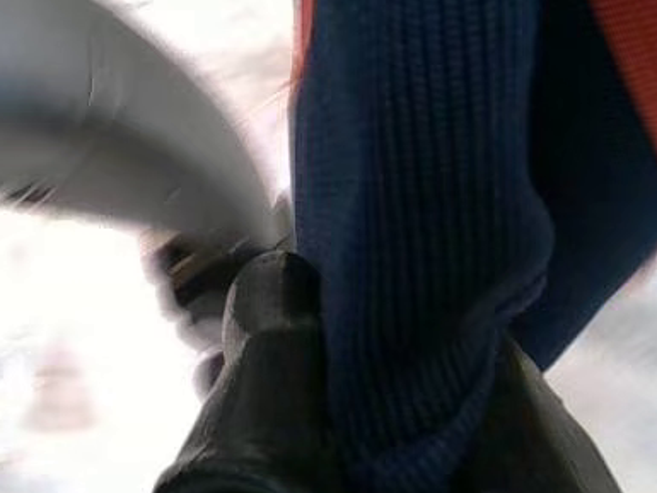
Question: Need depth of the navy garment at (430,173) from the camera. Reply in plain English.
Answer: Relative to the camera, the navy garment at (430,173) sits at a depth of 5.8 cm.

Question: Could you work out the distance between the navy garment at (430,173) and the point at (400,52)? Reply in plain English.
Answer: The Euclidean distance from the navy garment at (430,173) to the point at (400,52) measures 1.1 cm.

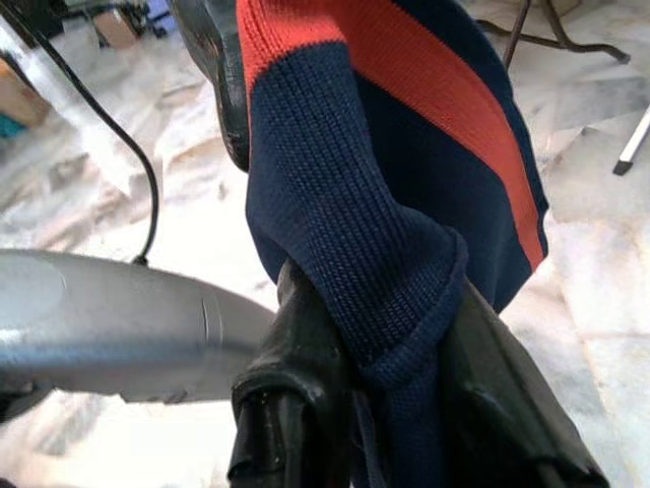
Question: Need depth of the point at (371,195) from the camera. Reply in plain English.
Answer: Relative to the camera, the point at (371,195) sits at a depth of 5.9 cm.

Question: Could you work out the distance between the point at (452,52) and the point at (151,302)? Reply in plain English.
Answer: The Euclidean distance from the point at (452,52) to the point at (151,302) measures 23.6 cm.

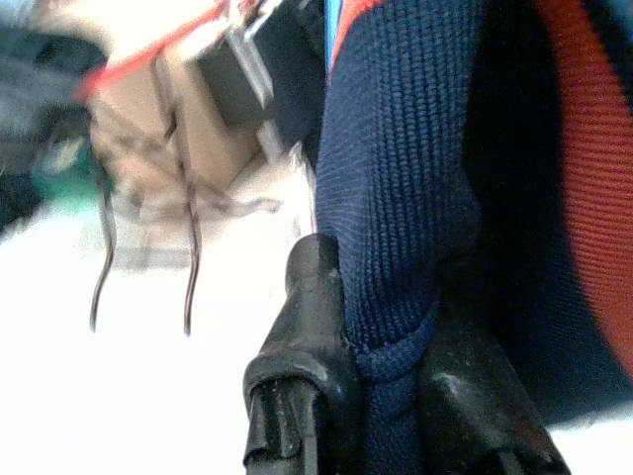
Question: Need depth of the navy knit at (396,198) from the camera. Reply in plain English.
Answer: Relative to the camera, the navy knit at (396,198) sits at a depth of 5.6 cm.

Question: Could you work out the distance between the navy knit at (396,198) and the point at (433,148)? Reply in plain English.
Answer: The Euclidean distance from the navy knit at (396,198) to the point at (433,148) measures 0.8 cm.

